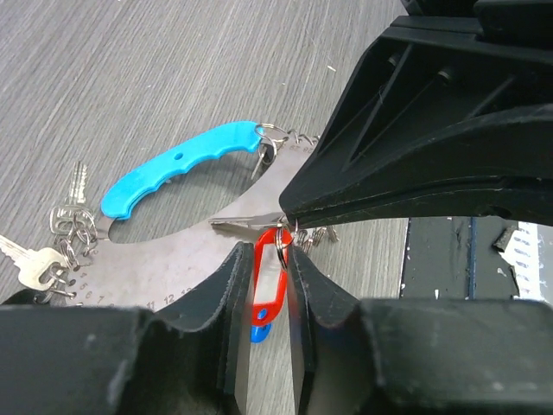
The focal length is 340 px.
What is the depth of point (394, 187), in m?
0.108
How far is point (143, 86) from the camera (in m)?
0.261
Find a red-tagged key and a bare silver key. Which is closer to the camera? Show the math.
Red-tagged key: pixel (268, 306), depth ≈ 15.8 cm
Bare silver key: pixel (33, 263), depth ≈ 20.2 cm
Compare the depths: 15.8 < 20.2
Closer: red-tagged key
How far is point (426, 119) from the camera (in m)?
0.107
